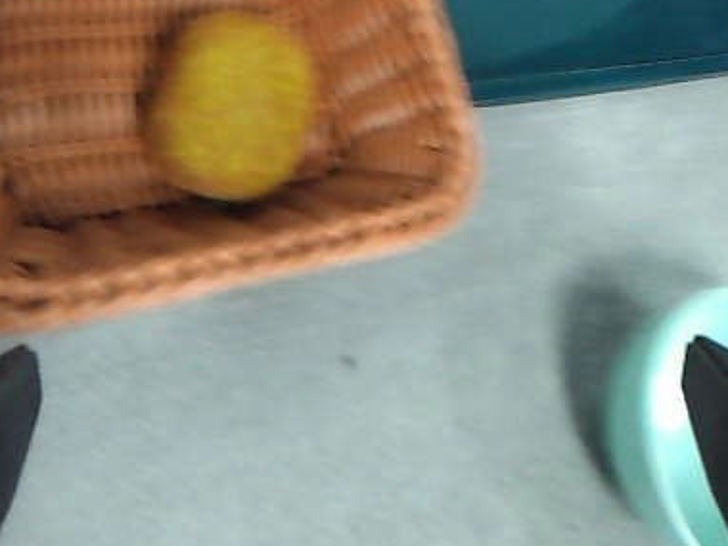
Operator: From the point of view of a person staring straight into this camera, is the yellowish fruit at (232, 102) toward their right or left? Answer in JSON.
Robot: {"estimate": "right"}
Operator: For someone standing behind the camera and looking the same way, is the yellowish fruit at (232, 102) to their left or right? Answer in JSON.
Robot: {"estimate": "left"}
